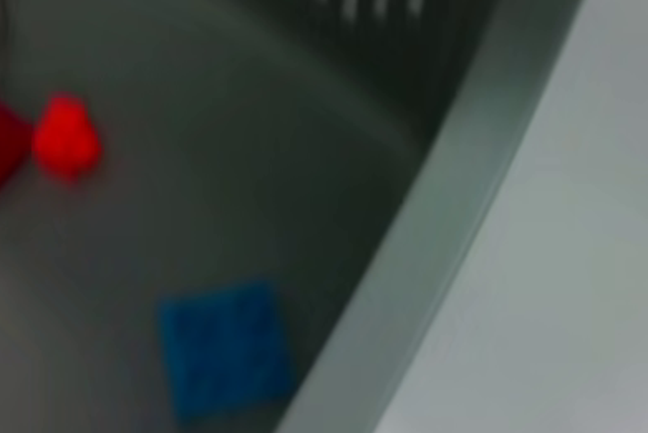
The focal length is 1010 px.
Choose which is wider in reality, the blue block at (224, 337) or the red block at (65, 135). blue block
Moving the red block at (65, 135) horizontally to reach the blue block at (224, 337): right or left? right
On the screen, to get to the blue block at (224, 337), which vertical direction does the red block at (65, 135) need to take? down
